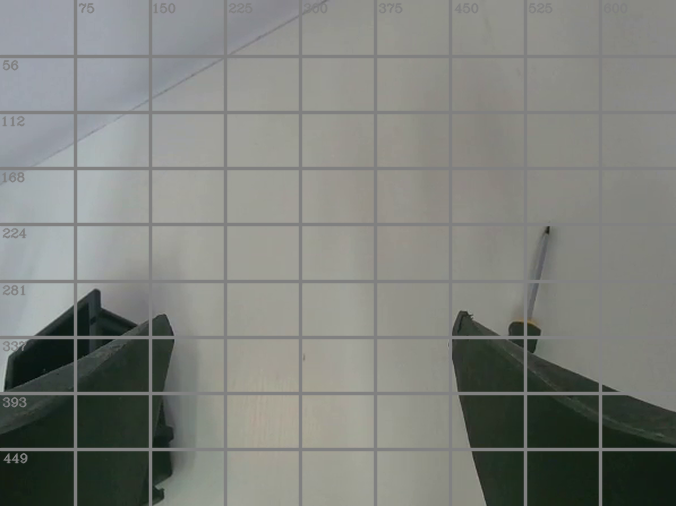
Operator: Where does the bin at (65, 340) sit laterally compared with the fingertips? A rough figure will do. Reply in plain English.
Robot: It comes to 227 mm left.
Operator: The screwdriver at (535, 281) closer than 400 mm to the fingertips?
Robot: Yes
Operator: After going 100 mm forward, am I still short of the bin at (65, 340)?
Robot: Yes
